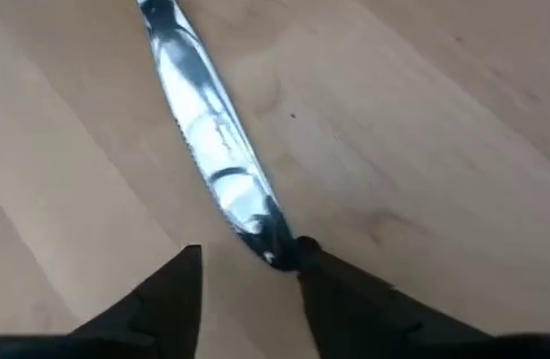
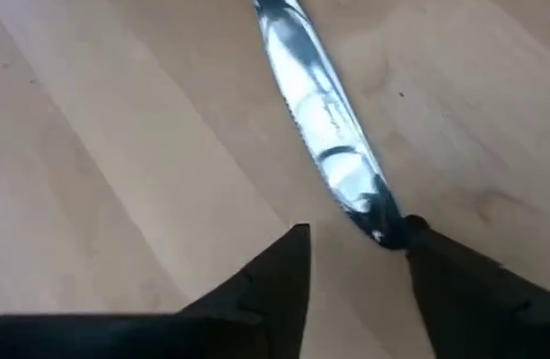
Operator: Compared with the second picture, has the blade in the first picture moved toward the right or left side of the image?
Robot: Left.
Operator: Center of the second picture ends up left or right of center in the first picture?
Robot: Left.
